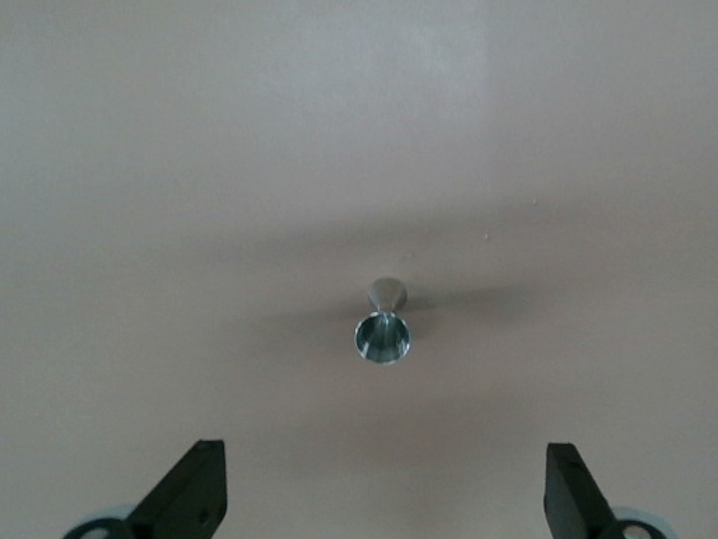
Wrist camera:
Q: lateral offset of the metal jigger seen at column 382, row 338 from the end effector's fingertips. Should be 2.6 centimeters left.
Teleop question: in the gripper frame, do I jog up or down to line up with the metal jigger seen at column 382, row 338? The gripper should go down.
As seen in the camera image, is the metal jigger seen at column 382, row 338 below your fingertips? No.
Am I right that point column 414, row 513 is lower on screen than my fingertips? Yes.
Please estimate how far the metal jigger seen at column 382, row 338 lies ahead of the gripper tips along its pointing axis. 31.7 centimeters.
